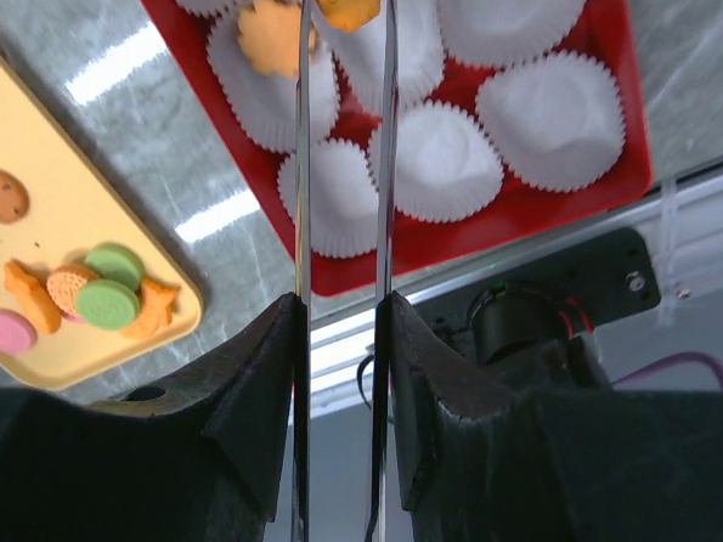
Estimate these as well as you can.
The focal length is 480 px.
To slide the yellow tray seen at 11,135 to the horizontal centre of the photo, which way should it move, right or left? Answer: Right
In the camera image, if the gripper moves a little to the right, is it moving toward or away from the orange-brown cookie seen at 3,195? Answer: Away from
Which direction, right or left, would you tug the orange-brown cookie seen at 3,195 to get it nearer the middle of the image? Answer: Right
